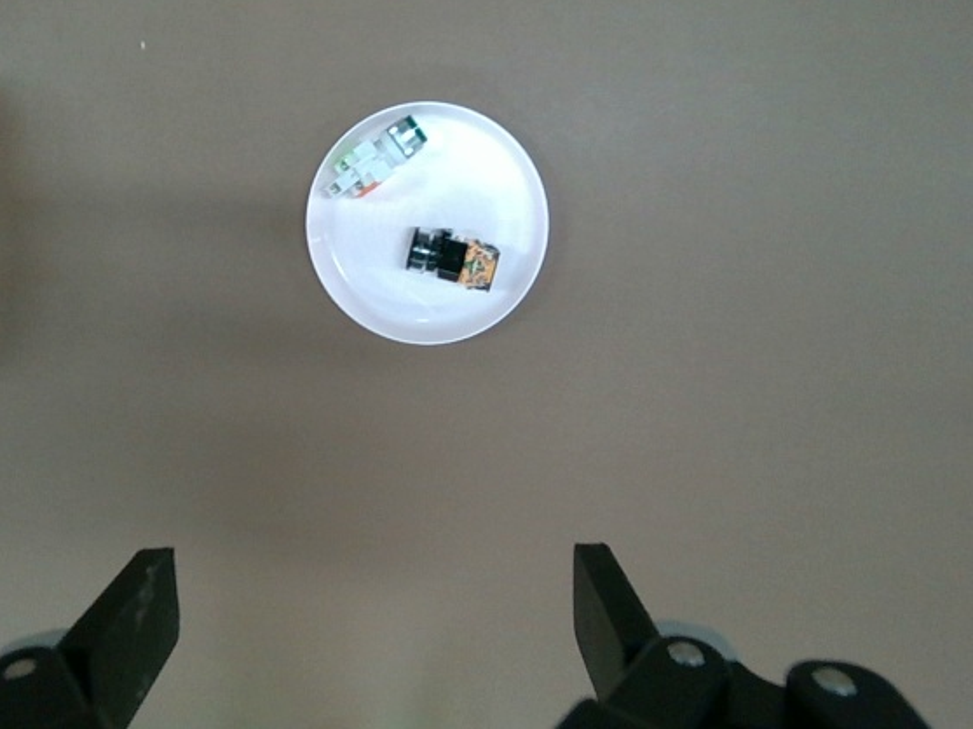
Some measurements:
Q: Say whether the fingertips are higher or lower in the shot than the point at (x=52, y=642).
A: In the shot, the fingertips appear higher than the point at (x=52, y=642).
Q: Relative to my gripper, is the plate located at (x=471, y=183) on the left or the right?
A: Right, that's it.
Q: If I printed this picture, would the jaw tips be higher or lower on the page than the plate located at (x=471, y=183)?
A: The jaw tips are lower in the picture.
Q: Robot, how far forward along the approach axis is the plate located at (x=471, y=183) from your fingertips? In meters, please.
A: Still 0.368 meters.
